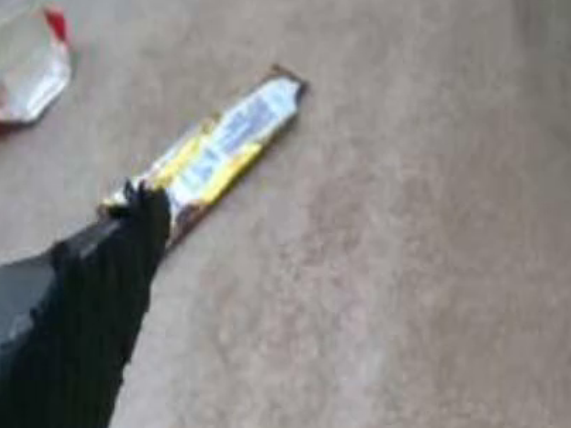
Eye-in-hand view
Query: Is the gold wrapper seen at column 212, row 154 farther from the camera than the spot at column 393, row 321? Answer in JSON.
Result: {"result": true}
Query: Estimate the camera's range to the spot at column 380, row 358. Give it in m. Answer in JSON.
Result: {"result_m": 0.463}
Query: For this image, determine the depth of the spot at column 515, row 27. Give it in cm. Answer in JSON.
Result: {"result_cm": 66.1}
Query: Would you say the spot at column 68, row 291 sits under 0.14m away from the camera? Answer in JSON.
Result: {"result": true}
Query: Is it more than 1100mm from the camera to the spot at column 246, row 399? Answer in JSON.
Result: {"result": false}
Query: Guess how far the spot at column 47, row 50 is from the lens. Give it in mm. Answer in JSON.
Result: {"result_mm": 735}
